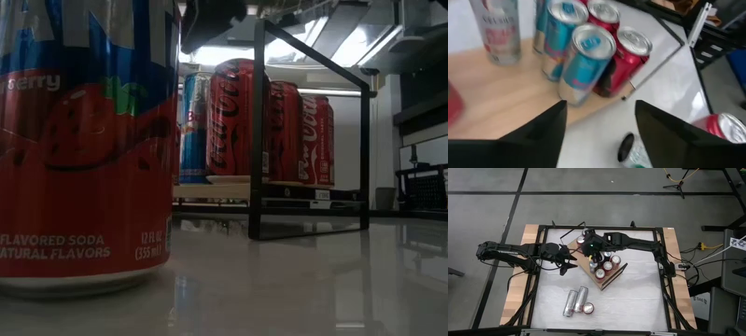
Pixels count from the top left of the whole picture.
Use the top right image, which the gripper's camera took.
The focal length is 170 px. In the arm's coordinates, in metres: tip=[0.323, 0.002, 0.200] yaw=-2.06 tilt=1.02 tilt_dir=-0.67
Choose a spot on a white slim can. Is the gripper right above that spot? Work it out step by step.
White slim can: at (497, 20)
Going straight down, the gripper lands at: (556, 162)
Offset right in the picture ≈ -0.111 m
Offset up in the picture ≈ 0.134 m
Picture right, in the arm's axes = (cos(yaw), sin(yaw)) = (cos(-2.06), sin(-2.06)) = (-0.470, -0.883)
Picture up, in the arm's axes = (-sin(yaw), cos(yaw)) = (0.883, -0.470)
Move = offset right · picture right + offset up · picture up = -0.111 · (-0.470, -0.883) + 0.134 · (0.883, -0.470) = (0.170, 0.035) m
Target = tip + move = (0.323, 0.002) + (0.170, 0.035) = (0.493, 0.037) m
Distance to move = √(0.170² + 0.035²) = 0.174 m
Lined up (within 0.02 m)? 0.174 ≥ 0.02, so no
